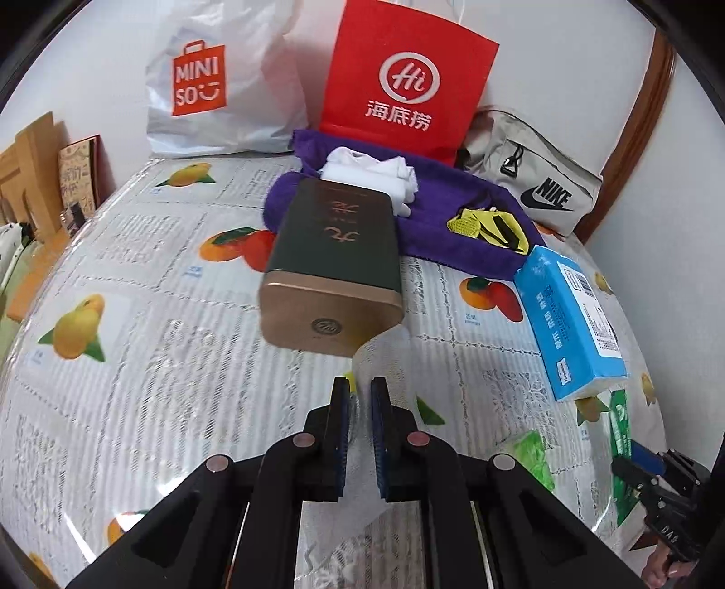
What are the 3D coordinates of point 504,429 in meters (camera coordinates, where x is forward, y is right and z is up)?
(0.181, 0.113, -0.089)

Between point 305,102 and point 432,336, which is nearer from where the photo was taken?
point 432,336

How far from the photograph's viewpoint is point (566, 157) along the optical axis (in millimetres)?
361

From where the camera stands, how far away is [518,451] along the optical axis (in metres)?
0.145

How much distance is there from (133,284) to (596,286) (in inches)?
26.85

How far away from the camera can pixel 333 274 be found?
14.7cm

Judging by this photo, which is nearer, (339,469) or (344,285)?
(339,469)

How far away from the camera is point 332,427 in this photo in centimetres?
8.3

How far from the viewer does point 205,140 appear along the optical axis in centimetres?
28.7

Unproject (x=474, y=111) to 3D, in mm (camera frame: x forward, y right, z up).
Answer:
(316, 178, 313)

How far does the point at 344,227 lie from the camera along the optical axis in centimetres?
17.2

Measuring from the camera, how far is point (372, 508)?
110 millimetres

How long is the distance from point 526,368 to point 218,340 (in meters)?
0.260

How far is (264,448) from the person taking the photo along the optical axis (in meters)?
0.140

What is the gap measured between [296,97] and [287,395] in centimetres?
38.8

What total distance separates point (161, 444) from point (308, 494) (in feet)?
0.405

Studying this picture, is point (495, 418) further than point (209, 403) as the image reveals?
Yes

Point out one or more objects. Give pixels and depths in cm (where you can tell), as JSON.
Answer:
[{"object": "sheer white mesh bag", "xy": [383, 358]}, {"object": "white Miniso bag", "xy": [213, 86]}, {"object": "purple towel", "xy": [435, 222]}, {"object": "dark green tin", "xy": [333, 263], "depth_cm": 15.1}, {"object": "red paper bag", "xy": [403, 86], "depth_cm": 29.6}, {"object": "white cloth", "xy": [376, 175], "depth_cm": 24.2}]
